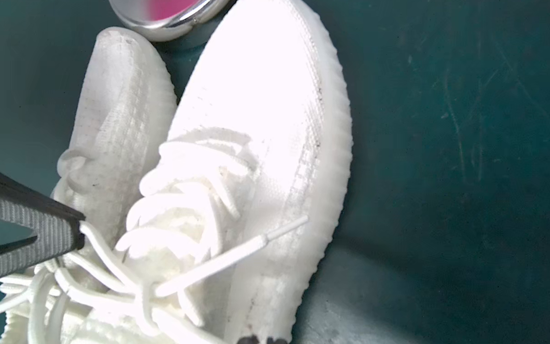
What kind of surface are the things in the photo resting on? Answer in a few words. a dark green, scratched surface
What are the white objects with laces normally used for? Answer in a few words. wearing on the feet
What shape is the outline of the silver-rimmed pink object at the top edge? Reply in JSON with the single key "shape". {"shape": "round"}
Is the spot at (146, 295) further away from the camera than the spot at pixel (88, 123)? No
Roughly how far is the spot at pixel (255, 285) from the spot at pixel (504, 155) in the actual scene, in meters? Approximately 0.126 m
What is the Euclidean distance between the spot at pixel (88, 123) and the spot at (146, 295), in meters? Approximately 0.133 m
